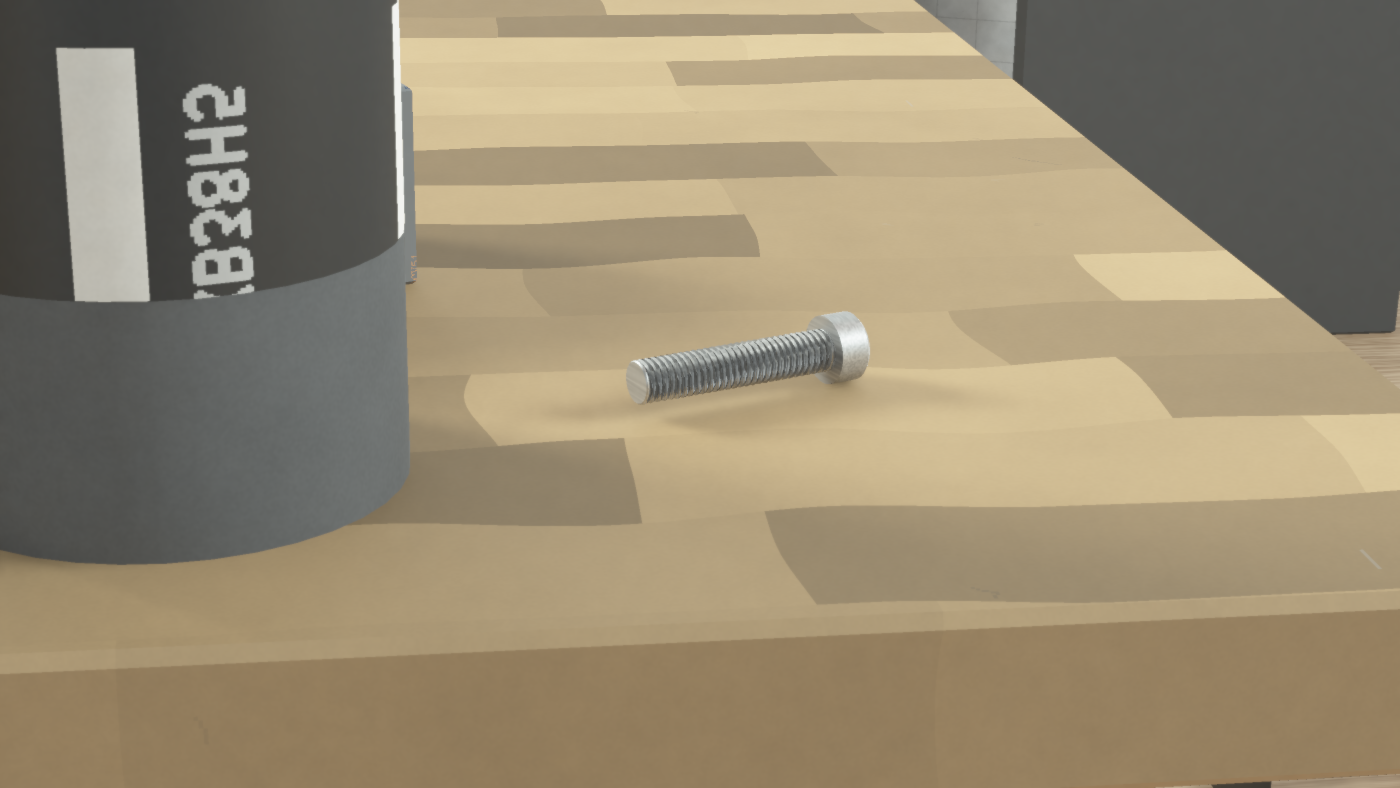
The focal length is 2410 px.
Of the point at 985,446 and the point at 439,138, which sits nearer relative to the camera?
the point at 985,446

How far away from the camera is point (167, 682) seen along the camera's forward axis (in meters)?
0.32

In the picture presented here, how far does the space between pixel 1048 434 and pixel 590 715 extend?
111mm

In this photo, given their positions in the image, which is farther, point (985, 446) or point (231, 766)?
point (985, 446)

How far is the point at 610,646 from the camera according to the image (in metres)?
0.33

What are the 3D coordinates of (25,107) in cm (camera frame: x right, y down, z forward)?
(-9.2, -3.9, 32.9)

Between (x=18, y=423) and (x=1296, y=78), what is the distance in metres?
2.48

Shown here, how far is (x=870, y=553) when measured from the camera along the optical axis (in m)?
0.36

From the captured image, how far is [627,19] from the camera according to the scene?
0.76 m

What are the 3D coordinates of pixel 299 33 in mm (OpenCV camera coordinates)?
(-56, -50, 336)

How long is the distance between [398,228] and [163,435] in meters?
0.05

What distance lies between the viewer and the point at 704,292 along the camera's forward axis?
0.48 m

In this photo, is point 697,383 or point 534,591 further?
point 697,383

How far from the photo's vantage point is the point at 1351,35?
8.762 feet

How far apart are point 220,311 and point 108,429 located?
0.077ft

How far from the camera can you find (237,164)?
0.34 meters

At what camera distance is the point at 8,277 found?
0.34 meters
